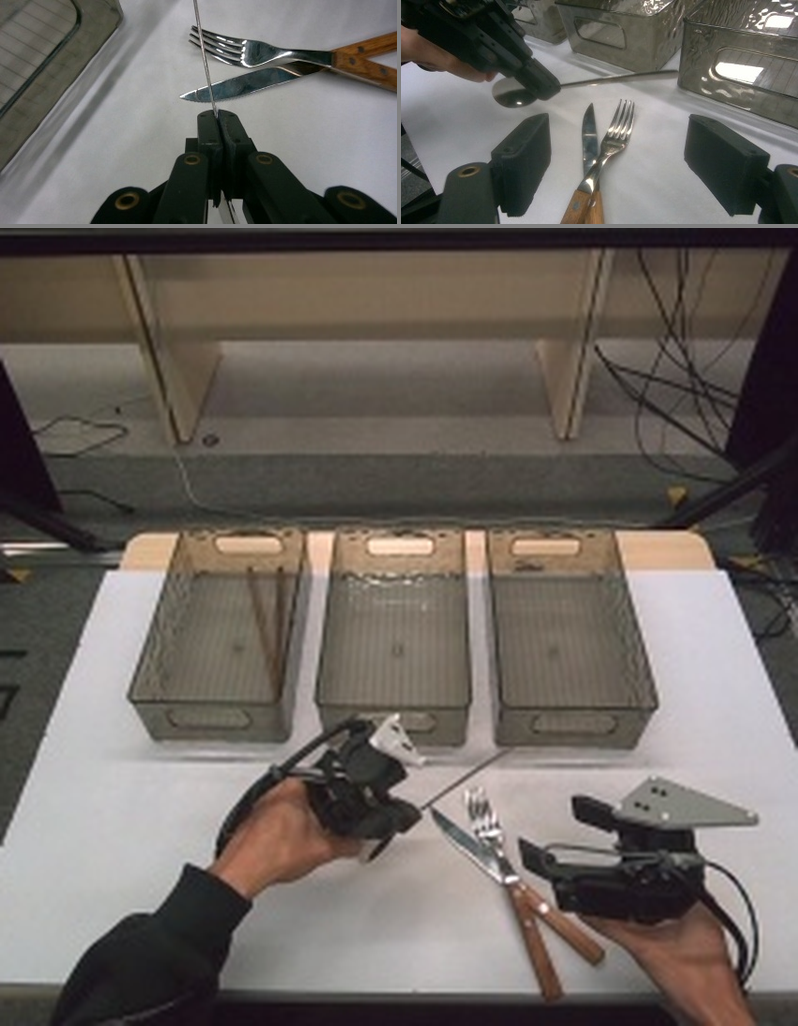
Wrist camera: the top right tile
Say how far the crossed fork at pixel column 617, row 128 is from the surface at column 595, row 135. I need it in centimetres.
2.4 centimetres.
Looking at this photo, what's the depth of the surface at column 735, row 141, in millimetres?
72 millimetres.
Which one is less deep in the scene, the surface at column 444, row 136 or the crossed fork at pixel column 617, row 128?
The crossed fork at pixel column 617, row 128.
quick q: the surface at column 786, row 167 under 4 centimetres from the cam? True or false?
False.
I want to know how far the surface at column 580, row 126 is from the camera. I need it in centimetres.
22.0 centimetres.
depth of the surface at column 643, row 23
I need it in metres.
0.200 metres.
